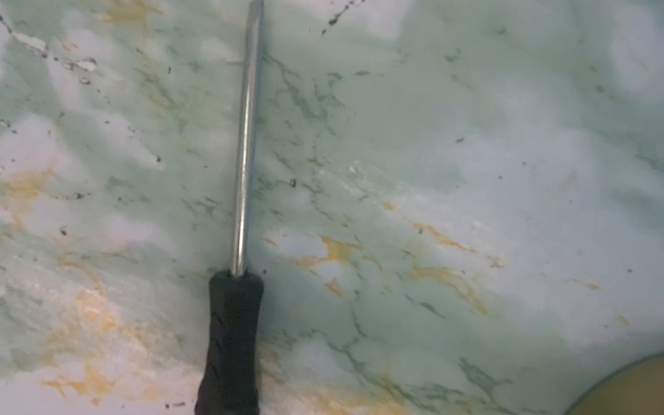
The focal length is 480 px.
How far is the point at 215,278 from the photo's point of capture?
128mm

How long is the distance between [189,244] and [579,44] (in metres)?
0.12

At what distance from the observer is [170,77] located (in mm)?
125

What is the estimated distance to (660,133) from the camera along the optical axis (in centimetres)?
14.9

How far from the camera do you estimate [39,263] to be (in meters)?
0.13

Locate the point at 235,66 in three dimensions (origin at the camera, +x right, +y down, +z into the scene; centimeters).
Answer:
(-2.7, -3.7, 12.8)

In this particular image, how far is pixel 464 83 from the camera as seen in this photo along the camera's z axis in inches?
5.47

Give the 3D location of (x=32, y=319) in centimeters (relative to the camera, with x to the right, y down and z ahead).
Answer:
(-9.1, 3.2, 12.9)

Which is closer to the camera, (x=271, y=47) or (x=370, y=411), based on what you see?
(x=271, y=47)

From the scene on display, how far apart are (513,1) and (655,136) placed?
0.05 meters

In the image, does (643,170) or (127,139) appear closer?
(127,139)

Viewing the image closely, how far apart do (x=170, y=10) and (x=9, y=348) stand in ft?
0.35

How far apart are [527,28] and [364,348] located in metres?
0.09

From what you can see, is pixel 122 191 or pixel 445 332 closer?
pixel 122 191

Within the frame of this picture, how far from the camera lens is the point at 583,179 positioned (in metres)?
0.15

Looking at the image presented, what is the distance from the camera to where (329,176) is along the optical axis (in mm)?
137

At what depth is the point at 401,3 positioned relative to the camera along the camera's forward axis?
0.436 feet

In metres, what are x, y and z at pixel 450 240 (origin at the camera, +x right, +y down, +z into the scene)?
(0.031, 0.008, 0.145)

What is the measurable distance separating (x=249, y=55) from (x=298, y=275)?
0.06 metres

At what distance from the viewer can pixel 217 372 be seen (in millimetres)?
128
